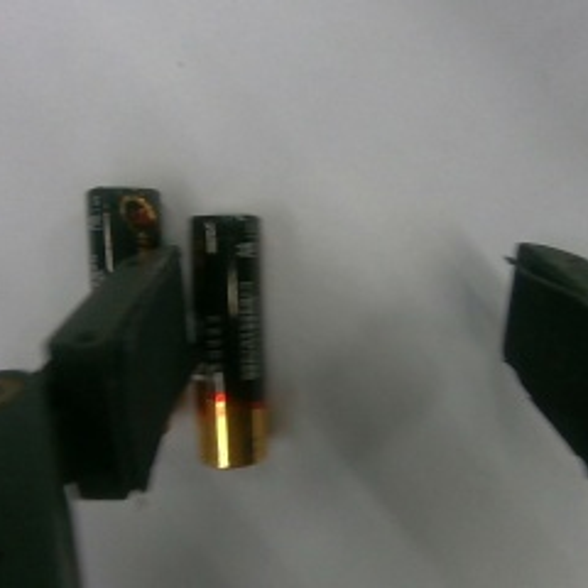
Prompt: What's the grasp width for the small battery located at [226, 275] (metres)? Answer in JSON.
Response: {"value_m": 0.012}

